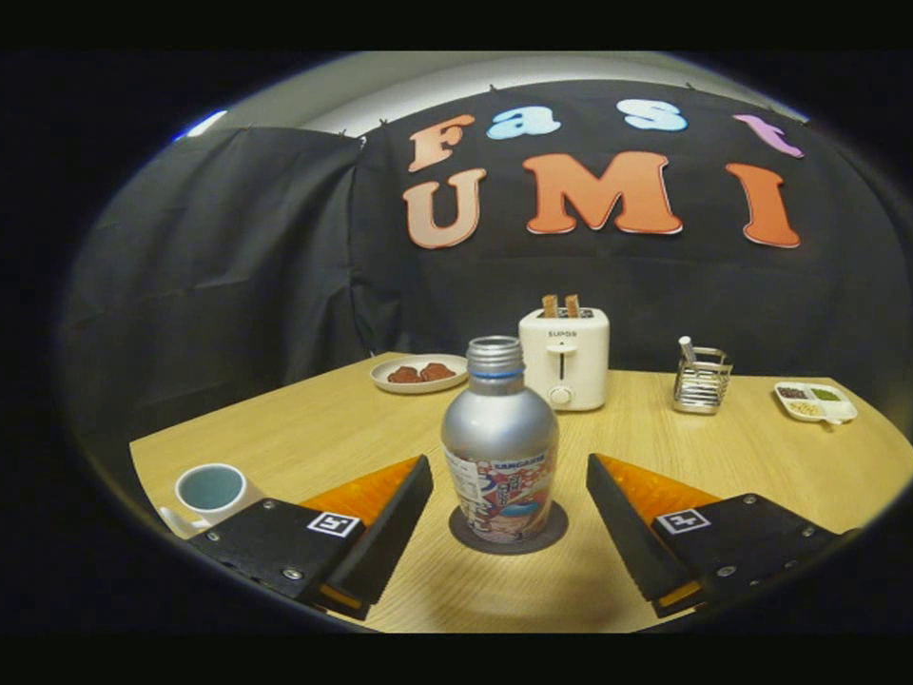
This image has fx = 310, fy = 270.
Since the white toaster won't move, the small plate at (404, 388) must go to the right in the image to meet it.
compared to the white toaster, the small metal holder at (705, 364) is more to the right in this shot.
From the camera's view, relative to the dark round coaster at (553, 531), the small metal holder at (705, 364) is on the right.
